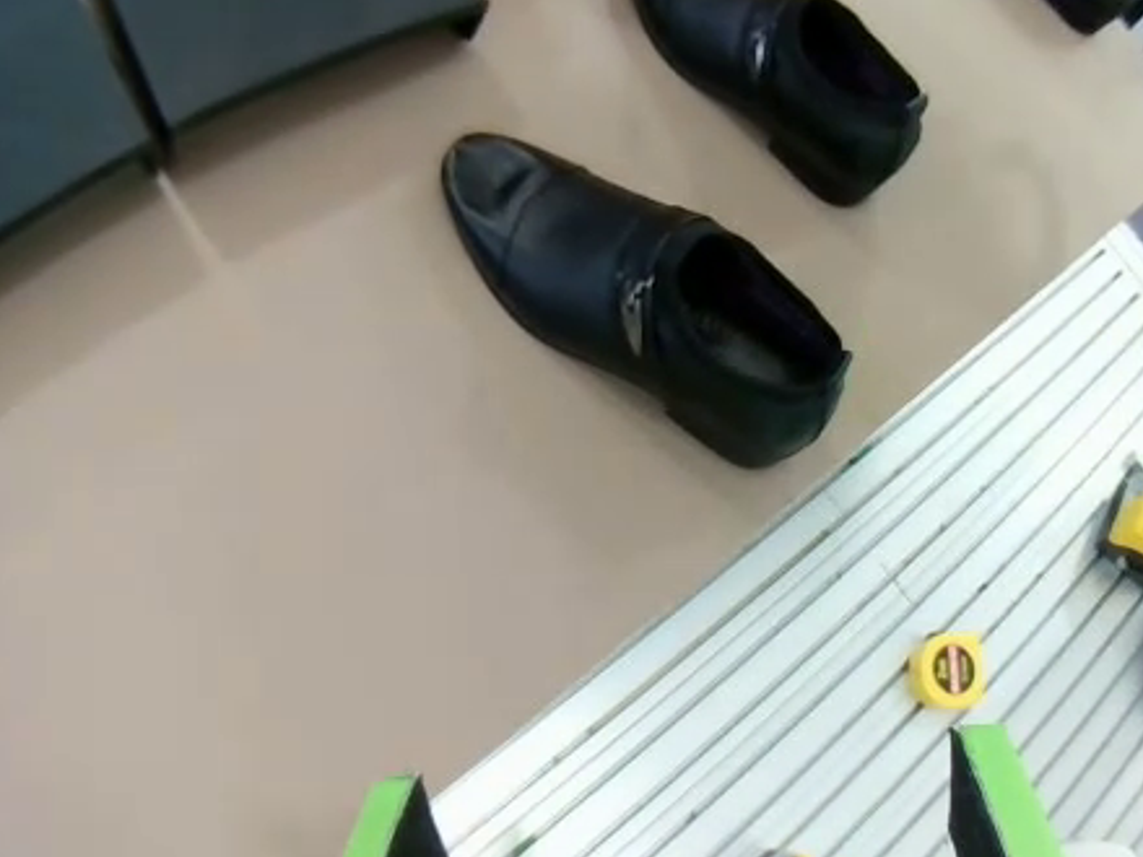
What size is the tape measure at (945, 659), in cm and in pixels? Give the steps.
True size ~ 5.6 cm
Edge pixels: (945, 634), (945, 707)
Apparent size = 707 - 634 = 73 px
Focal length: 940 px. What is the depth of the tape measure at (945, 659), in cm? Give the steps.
Distance = focal length * true size / apparent size = 940 * 5.6 / 73 = 72.1 cm
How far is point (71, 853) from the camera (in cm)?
38.4
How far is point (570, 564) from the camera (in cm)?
51.2
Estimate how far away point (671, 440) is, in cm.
55.1
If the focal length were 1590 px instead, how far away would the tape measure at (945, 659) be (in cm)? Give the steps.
Distance = focal length * true size / apparent size = 1590 * 5.6 / 73 = 122.0 cm
